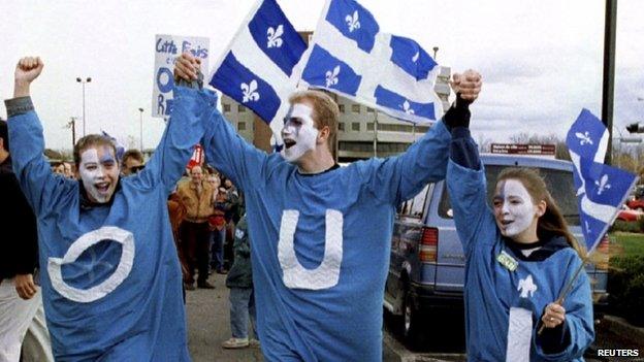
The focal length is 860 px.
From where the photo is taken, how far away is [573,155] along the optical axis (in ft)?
12.8

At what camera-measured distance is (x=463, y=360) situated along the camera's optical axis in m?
7.95

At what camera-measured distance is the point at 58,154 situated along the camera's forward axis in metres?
46.9

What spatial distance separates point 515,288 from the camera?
3.59 metres

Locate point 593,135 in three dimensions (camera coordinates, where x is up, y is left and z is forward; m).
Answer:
(0.20, -1.23, 3.88)

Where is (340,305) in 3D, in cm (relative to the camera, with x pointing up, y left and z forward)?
(-56, -8, 387)

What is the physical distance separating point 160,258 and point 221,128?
28.0 inches

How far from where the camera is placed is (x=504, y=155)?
8.51 m

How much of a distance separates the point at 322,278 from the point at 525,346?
934mm

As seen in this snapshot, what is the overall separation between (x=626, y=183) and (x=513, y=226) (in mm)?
534

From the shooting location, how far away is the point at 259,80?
5.34 metres

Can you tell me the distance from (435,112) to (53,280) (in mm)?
2150

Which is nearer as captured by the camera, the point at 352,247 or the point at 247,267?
the point at 352,247

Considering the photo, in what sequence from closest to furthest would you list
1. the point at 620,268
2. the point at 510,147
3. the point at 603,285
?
the point at 603,285, the point at 620,268, the point at 510,147

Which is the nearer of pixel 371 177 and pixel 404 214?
pixel 371 177

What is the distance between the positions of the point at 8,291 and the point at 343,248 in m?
2.83

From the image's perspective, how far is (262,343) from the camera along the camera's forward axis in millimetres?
3990

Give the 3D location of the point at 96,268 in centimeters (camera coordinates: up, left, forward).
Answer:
(-41, 106, 404)

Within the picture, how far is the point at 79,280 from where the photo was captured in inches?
159

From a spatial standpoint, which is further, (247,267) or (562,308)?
(247,267)

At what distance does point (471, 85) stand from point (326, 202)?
85 centimetres

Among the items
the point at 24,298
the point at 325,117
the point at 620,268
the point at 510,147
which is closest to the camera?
the point at 325,117

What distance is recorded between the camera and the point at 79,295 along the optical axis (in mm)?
4012
